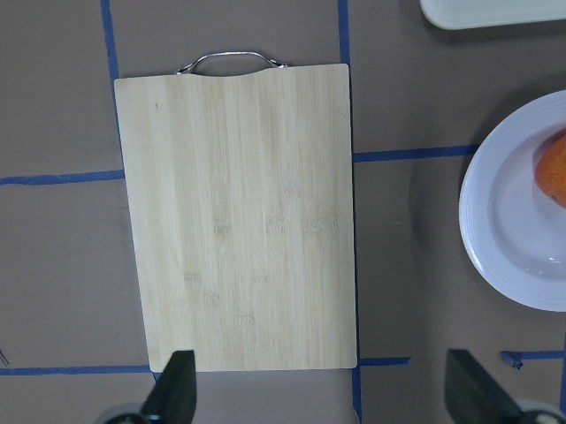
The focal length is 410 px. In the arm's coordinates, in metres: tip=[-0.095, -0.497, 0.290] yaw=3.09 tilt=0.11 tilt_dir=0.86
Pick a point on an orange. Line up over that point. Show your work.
Orange: at (551, 167)
Spot straight below the gripper: (314, 216)
Error right in the image ≈ 0.220 m
Error up in the image ≈ 0.054 m
Image right, in the arm's axes = (cos(yaw), sin(yaw)) = (cos(3.09), sin(3.09)) = (-0.999, 0.052)
Image up, in the arm's axes = (-sin(yaw), cos(yaw)) = (-0.052, -0.999)
Move = error right × image right + error up × image up = 0.220 × (-0.999, 0.052) + 0.054 × (-0.052, -0.999) = (-0.223, -0.043) m
New position = tip + move = (-0.095, -0.497) + (-0.223, -0.043) = (-0.318, -0.540) m
Distance to move = √((-0.223)² + (-0.043)²) = 0.227 m
Lined up to begin with (within 0.02 m)? 0.227 ≥ 0.02, so no
